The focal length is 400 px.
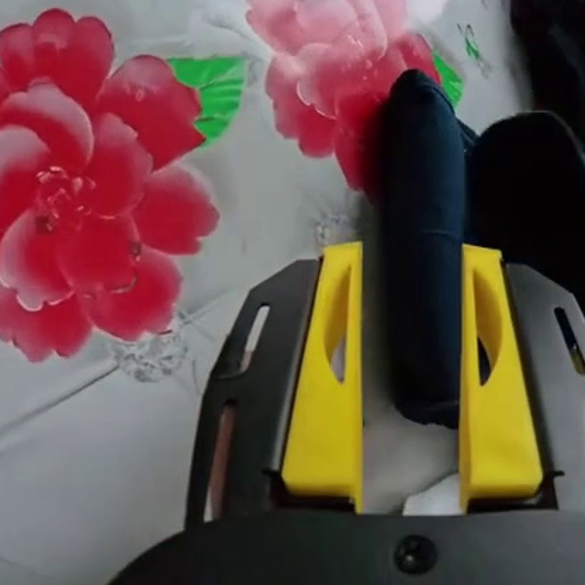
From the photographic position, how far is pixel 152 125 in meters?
0.152

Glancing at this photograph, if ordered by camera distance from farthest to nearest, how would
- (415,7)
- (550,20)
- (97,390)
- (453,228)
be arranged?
1. (550,20)
2. (415,7)
3. (453,228)
4. (97,390)

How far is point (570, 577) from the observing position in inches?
1.49

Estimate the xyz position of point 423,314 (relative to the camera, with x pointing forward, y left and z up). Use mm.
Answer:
(199, -68, -12)

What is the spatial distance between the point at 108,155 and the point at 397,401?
0.198 m

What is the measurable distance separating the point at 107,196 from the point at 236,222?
58 millimetres

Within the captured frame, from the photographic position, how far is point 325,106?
0.208 metres

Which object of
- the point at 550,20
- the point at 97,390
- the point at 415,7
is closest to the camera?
the point at 97,390

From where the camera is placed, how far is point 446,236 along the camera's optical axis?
0.200 m

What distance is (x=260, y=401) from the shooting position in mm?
82

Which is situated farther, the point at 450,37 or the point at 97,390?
the point at 450,37

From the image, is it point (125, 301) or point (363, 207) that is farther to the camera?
point (363, 207)

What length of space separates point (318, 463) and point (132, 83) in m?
0.152

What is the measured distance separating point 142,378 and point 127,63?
4.80 inches

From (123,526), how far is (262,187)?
6.21 inches

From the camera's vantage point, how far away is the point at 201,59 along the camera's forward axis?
162mm

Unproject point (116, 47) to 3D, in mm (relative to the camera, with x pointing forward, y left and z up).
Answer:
(139, 79, 93)

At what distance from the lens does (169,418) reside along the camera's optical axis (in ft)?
0.517

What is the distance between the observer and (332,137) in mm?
212

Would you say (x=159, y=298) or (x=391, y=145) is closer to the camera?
(x=159, y=298)

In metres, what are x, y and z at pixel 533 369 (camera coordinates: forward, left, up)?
(0.072, -0.049, -0.018)

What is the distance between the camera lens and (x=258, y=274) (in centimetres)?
18.7
